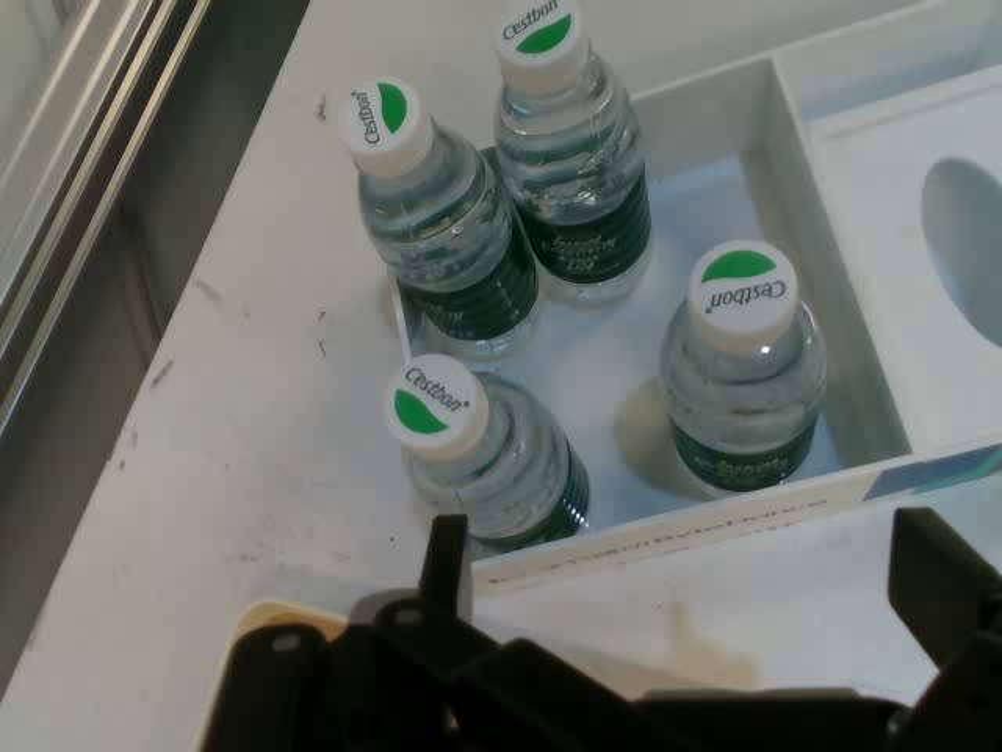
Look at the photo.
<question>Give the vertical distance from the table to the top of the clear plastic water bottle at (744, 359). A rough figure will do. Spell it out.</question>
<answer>One hundred ninety-three millimetres.</answer>
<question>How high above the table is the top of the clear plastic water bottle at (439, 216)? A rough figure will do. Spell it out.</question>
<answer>One hundred ninety-three millimetres.</answer>
